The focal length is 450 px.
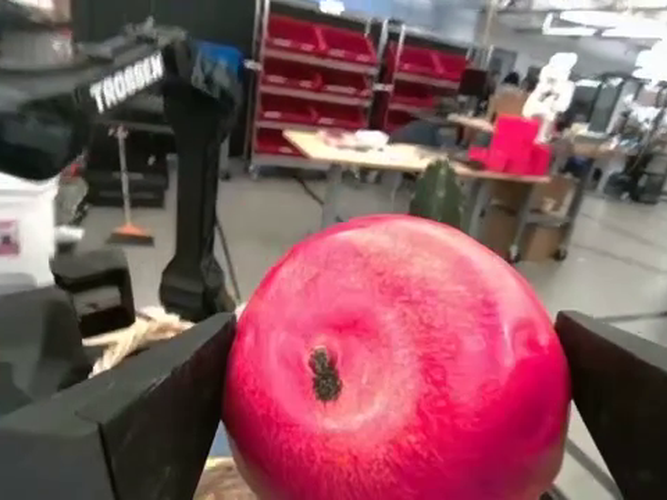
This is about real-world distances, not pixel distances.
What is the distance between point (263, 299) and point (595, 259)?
14.270ft

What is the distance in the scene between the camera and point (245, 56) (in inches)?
155.10

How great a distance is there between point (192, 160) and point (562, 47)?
18.992 feet

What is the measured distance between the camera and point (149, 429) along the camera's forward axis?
0.071 meters

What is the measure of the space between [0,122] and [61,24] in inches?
110.28

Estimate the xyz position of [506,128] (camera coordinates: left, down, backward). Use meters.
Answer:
(-1.112, -0.780, -2.839)

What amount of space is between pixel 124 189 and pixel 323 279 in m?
3.489

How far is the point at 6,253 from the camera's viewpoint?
1.971 metres

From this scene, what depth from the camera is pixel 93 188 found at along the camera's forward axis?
10.496ft

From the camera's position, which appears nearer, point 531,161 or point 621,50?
point 531,161

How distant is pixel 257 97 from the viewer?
3956mm

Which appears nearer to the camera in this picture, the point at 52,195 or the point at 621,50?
the point at 52,195

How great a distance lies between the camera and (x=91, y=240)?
2.708 meters

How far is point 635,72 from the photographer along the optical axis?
4.884 m

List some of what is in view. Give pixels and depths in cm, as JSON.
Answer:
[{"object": "large pink-red apple", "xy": [399, 364], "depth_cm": 8.1}]

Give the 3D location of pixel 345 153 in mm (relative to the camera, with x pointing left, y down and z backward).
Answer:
(-70, -555, -2591)

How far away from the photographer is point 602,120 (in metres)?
4.997

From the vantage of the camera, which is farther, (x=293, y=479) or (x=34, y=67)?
(x=34, y=67)
